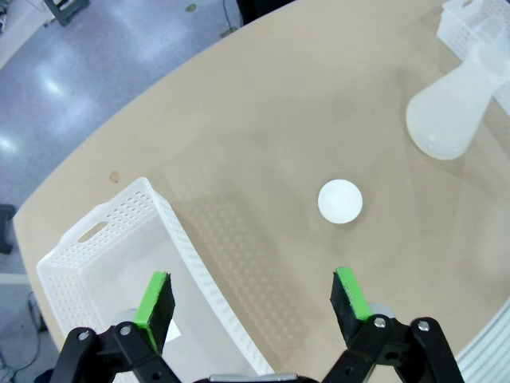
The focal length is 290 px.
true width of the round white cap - 5.4 cm
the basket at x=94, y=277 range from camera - 36.8 cm
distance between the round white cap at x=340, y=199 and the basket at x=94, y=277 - 35.7 cm
